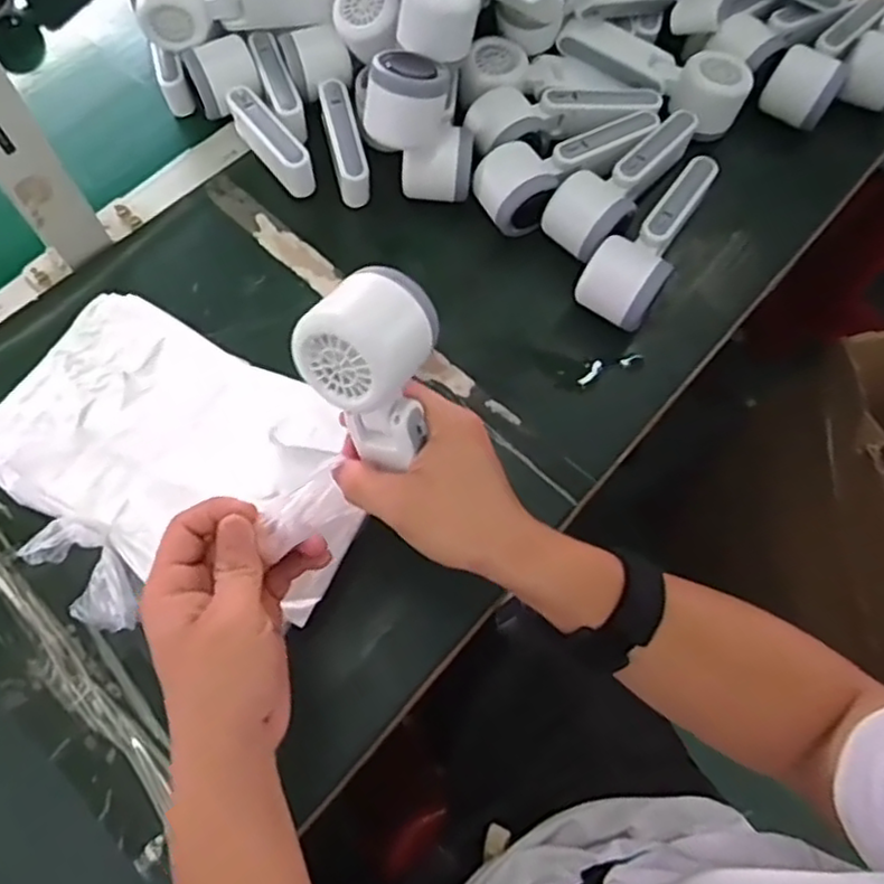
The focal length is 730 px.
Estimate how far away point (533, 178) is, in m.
0.580
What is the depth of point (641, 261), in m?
0.551
